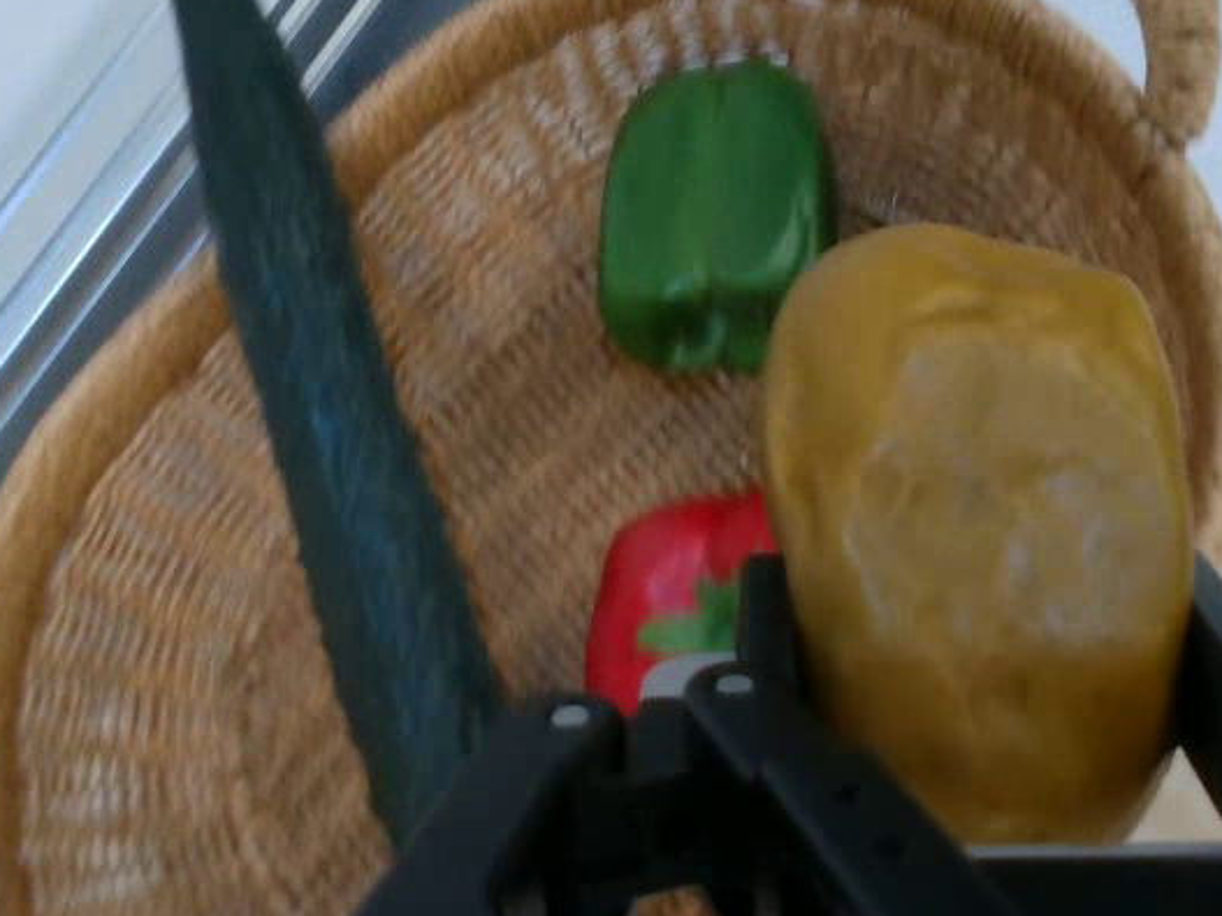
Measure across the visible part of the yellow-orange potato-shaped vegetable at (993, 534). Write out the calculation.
True size ≈ 4.5 cm
Edge pixels: (777, 534), (1190, 534)
Apparent size = 1190 - 777 = 413 px
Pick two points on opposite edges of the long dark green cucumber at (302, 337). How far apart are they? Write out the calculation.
True size ≈ 3.3 cm
Edge pixels: (245, 355), (371, 316)
Apparent size = sqrt((371 - 245)^2 + (355 - 316)^2) = 132 px
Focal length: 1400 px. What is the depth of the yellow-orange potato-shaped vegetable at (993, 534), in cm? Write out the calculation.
Distance = focal length * true size / apparent size = 1400 * 4.5 / 413 = 15.3 cm
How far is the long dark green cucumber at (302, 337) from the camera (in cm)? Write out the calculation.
Distance = focal length * true size / apparent size = 1400 * 3.3 / 132 = 35.0 cm
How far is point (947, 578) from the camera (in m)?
0.15
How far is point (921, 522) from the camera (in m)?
0.15
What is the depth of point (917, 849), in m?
0.10
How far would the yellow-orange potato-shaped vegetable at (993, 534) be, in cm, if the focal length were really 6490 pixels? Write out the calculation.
Distance = focal length * true size / apparent size = 6490 * 4.5 / 413 = 70.7 cm
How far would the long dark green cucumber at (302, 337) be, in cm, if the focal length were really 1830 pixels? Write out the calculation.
Distance = focal length * true size / apparent size = 1830 * 3.3 / 132 = 45.8 cm
